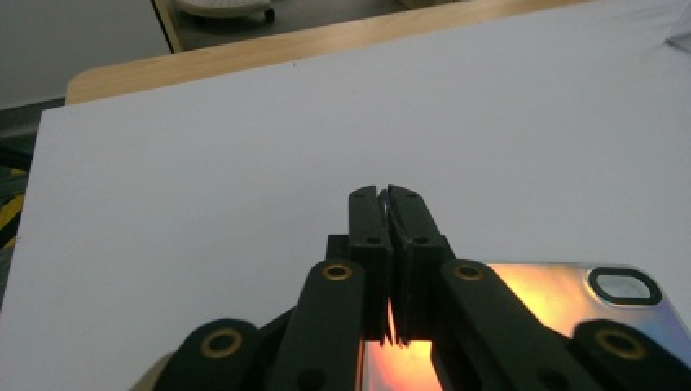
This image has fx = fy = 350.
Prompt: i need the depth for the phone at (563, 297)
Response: 176 mm.

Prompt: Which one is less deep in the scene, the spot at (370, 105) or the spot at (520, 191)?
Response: The spot at (520, 191).

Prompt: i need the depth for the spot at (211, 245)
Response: 194 mm.

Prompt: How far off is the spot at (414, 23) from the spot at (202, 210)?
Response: 345 mm.

